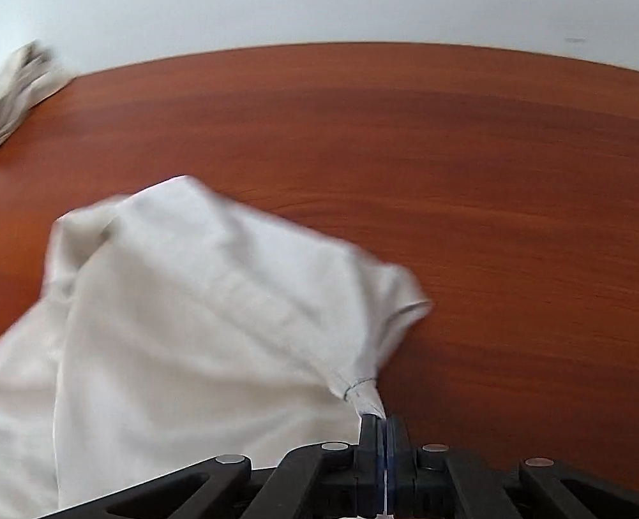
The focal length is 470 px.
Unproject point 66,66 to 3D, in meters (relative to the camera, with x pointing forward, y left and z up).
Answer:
(0.645, 0.415, 0.316)

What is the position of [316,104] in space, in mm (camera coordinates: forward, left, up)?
(418, 5, 142)

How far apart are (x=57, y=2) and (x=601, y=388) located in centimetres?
78.0

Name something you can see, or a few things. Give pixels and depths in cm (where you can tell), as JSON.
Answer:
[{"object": "pale beige garment", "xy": [185, 314]}, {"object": "brown wooden table", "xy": [581, 250], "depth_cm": 26.2}]

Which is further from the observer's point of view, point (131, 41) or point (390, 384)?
point (131, 41)

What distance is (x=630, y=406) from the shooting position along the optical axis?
0.20m

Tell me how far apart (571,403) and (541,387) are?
0.02m

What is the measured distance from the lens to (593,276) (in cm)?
24.8

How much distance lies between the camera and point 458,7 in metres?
0.42

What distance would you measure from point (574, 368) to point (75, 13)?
28.78 inches

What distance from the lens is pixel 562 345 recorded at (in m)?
0.23

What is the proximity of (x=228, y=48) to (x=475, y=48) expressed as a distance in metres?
0.30

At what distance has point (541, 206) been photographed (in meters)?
0.29

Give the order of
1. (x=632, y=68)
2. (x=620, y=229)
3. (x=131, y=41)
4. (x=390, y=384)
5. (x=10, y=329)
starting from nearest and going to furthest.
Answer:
(x=390, y=384)
(x=620, y=229)
(x=10, y=329)
(x=632, y=68)
(x=131, y=41)

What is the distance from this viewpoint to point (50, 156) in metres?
0.49

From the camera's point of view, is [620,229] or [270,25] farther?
[270,25]

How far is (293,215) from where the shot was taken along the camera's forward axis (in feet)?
1.08

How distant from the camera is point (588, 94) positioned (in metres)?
0.36
